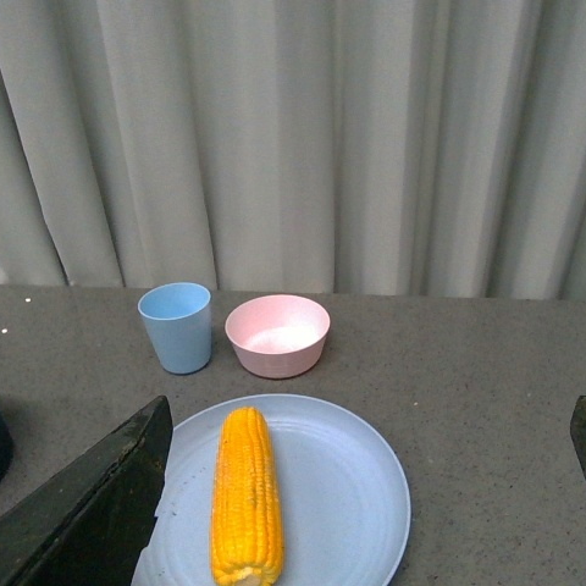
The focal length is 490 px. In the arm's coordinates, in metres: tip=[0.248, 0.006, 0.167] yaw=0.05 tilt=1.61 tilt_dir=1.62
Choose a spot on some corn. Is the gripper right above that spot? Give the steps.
Corn: pixel (245, 528)
Spot straight below the gripper: below the picture
Error right in the picture ≈ -0.067 m
Error up in the picture ≈ 0.142 m
Picture right, in the arm's axes = (cos(yaw), sin(yaw)) = (cos(0.05), sin(0.05)) = (0.999, 0.050)
Picture up, in the arm's axes = (-sin(yaw), cos(yaw)) = (-0.050, 0.999)
Move = error right × picture right + error up × picture up = -0.067 × (0.999, 0.050) + 0.142 × (-0.050, 0.999) = (-0.074, 0.139) m
New position = tip + move = (0.248, 0.006) + (-0.074, 0.139) = (0.174, 0.145) m
Length of the move = √((-0.074)² + 0.139²) = 0.157 m
Lined up (within 0.02 m)? 0.157 ≥ 0.02, so no
